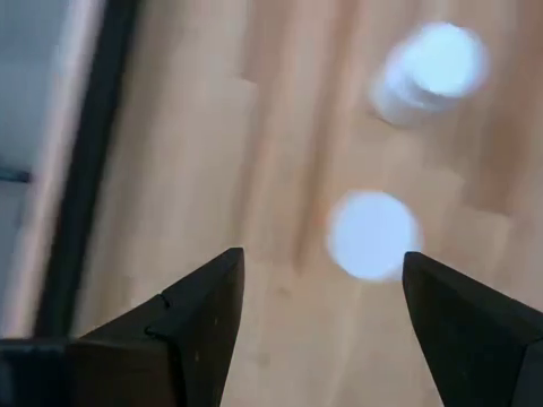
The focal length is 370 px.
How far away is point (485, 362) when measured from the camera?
0.066 m

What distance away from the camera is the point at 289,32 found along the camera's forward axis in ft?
0.786

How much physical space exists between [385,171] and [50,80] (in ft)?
3.747

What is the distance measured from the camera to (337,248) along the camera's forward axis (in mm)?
176

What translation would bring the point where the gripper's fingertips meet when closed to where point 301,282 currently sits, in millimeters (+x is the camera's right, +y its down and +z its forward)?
(3, 33, 136)

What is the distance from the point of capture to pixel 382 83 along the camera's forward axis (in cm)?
21.3

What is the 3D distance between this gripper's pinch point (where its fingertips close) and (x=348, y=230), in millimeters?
71

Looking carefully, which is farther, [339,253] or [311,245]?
[311,245]

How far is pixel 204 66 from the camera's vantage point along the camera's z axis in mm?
241

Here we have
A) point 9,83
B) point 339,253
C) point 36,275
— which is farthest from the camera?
point 9,83

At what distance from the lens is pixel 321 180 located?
0.242 metres

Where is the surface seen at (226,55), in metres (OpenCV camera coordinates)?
(-0.029, -0.096, 0.241)

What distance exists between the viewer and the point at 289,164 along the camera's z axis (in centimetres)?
24.2

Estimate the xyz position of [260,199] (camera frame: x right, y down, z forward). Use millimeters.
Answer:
(-7, -3, 243)

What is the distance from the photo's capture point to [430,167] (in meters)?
0.239

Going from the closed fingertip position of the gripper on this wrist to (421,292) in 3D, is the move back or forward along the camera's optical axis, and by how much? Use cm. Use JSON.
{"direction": "back", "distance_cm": 1.7}

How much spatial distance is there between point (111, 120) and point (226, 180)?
83 millimetres

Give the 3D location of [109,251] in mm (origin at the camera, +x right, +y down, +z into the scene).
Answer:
(-106, 32, 246)

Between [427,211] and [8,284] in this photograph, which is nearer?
[427,211]

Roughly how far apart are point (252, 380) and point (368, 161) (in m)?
0.167

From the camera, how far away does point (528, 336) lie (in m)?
0.058

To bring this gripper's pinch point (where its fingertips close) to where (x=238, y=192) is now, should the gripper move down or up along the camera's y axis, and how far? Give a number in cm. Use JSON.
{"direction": "up", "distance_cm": 2.7}

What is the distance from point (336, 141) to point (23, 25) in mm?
1210

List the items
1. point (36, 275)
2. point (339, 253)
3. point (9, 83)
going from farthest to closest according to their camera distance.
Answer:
point (9, 83), point (36, 275), point (339, 253)

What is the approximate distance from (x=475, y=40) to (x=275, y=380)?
0.266 meters

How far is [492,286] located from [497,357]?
0.692 ft

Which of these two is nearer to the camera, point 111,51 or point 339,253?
point 339,253
